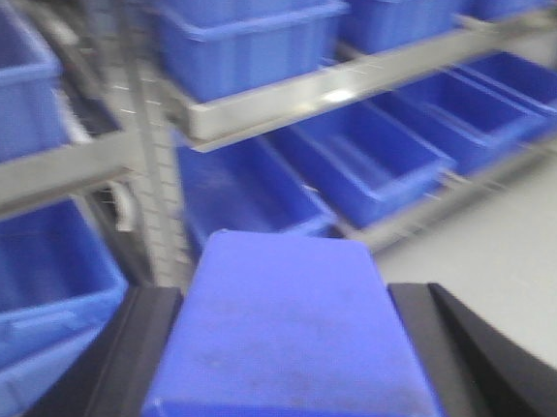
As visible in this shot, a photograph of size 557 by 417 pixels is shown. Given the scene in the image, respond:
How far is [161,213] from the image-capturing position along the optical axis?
3.864ft

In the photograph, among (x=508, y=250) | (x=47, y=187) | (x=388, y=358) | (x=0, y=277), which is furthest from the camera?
(x=508, y=250)

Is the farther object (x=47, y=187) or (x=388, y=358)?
(x=47, y=187)

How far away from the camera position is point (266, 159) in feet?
4.959

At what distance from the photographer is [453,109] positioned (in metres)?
1.948

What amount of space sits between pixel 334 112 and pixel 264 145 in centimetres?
34.6

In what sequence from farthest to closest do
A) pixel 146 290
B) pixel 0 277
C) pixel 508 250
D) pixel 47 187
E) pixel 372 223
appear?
pixel 508 250 > pixel 372 223 > pixel 0 277 > pixel 47 187 > pixel 146 290

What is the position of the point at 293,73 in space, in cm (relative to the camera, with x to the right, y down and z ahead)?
(3.2, -29.6, 102.7)

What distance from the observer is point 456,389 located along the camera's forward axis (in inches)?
3.35

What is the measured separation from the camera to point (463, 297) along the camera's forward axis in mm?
1518

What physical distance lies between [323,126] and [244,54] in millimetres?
843

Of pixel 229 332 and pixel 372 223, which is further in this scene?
pixel 372 223

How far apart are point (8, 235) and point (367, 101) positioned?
1211 millimetres

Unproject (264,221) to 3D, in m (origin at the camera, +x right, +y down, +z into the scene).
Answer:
(-0.042, 0.039, 1.505)

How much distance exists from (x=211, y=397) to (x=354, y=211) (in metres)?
1.393

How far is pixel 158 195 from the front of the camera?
114.6 centimetres

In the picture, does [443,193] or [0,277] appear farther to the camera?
[443,193]

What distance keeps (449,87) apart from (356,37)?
0.914m

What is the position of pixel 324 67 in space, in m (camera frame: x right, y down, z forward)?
(0.108, -0.330, 1.099)

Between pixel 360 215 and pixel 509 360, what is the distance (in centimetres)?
136.4

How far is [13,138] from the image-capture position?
749mm

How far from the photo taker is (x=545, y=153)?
2.242 meters

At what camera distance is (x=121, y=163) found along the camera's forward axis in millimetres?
903
